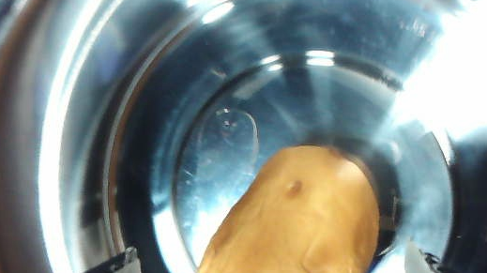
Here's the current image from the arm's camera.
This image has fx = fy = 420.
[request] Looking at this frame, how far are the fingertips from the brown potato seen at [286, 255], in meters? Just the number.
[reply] 0.004
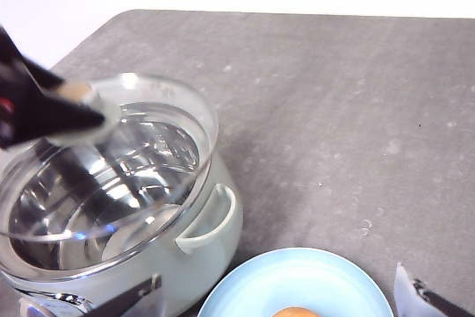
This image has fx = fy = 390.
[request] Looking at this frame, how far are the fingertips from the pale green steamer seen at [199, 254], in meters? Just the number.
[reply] 0.255
